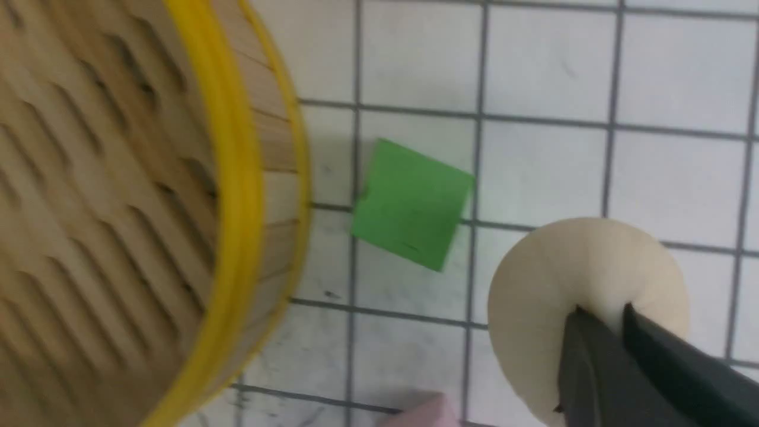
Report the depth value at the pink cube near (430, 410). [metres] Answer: Approx. 0.211 m
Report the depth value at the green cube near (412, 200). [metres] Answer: Approx. 0.181 m
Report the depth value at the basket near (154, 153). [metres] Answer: Approx. 0.200 m
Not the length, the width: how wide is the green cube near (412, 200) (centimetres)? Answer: Approx. 3.4 cm
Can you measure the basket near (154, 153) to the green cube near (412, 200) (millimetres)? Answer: Approx. 99 mm
